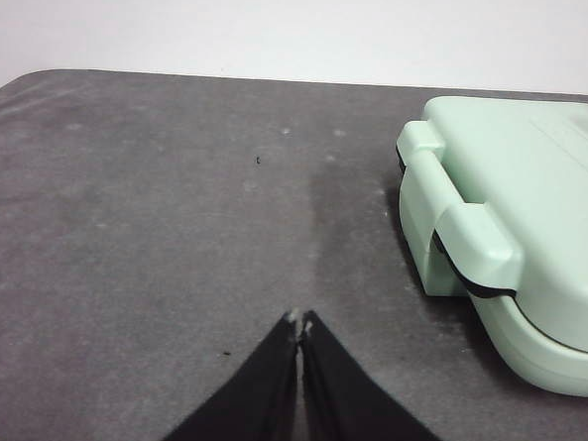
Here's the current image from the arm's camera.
### Find the depth of point (x=397, y=71). [cm] Roughly is fine.
69 cm

### Find the depth of point (x=231, y=197). [cm] Roughly is fine.
40 cm

### Relative to the camera, is point (x=314, y=279) nearer than point (x=560, y=281)?
no

### From the camera's point of view, is point (x=178, y=5) or point (x=388, y=397) farther away?
point (x=178, y=5)

### Could you estimate how far point (x=233, y=199) is from the camera? [cm] Roughly is fine.
39 cm

### how far point (x=233, y=199) from point (x=178, y=5)
[cm] Roughly is fine.
39 cm

